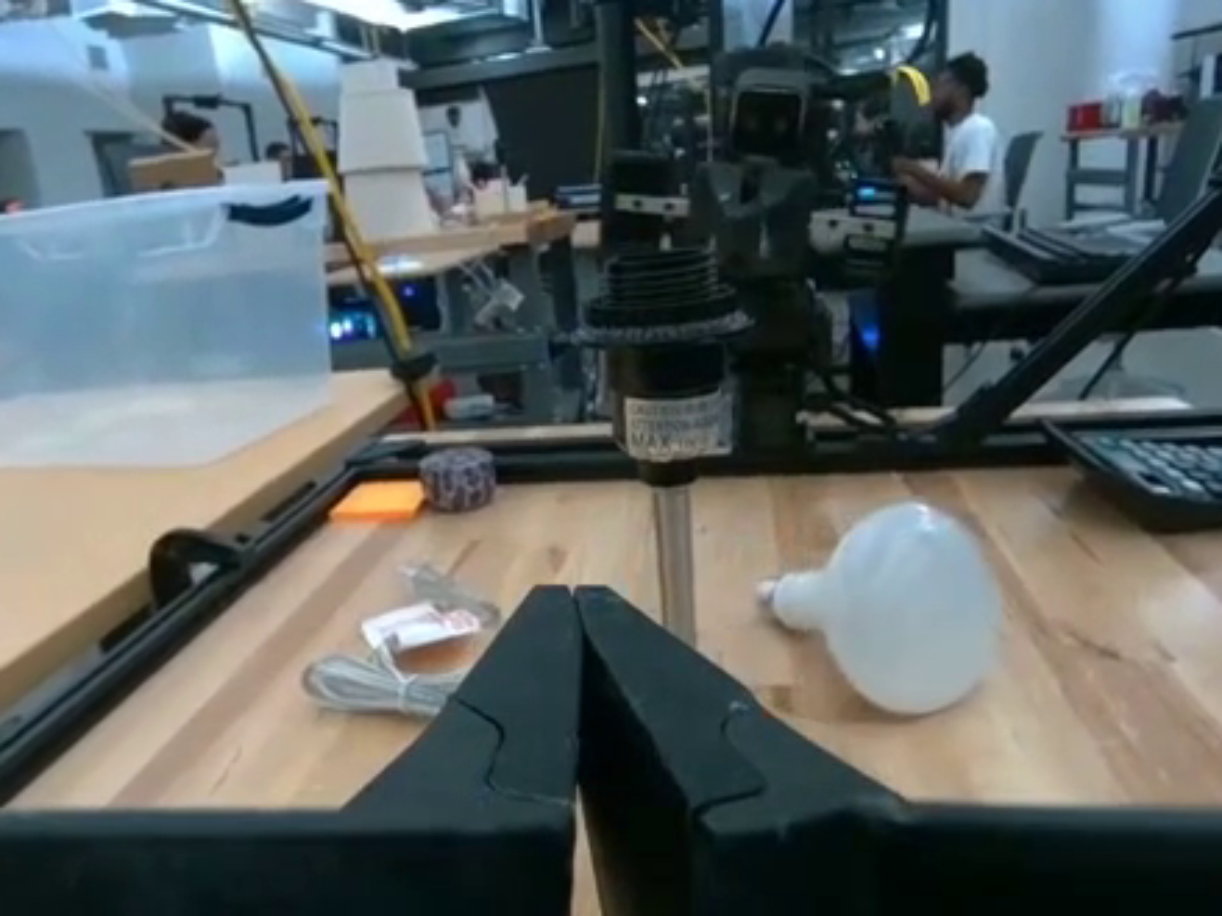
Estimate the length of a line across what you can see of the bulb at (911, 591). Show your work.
Real span ≈ 7.5 cm
Opposite edges: (838, 665), (968, 535)
Apparent span = √((968 − 838)² + (665 − 535)²) = 184 px
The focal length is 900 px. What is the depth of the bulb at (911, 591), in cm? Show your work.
Distance = focal length × real span ÷ apparent span = 900 × 7.5 ÷ 184 = 36.7 cm
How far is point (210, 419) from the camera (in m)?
0.860
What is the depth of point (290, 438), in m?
0.804
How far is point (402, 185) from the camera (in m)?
2.280
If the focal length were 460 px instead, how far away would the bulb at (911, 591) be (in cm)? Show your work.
Distance = focal length × real span ÷ apparent span = 460 × 7.5 ÷ 184 = 18.8 cm
